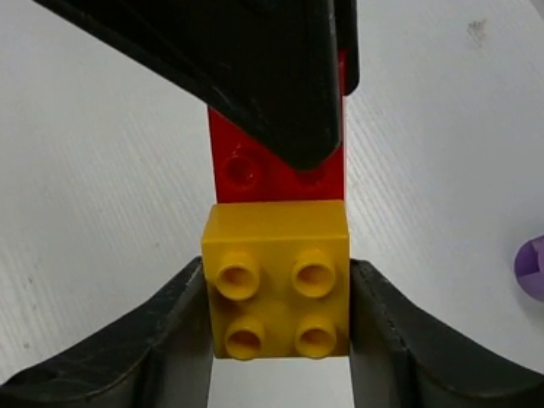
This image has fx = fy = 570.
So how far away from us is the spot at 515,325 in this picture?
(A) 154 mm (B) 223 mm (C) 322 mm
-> C
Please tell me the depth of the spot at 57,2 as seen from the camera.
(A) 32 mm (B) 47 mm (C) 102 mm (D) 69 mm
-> C
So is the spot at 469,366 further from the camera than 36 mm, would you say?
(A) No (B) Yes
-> B
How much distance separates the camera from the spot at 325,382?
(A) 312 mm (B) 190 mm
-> A
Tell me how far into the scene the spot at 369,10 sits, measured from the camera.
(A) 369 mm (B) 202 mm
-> A
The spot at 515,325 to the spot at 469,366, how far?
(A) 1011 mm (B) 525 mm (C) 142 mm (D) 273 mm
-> D
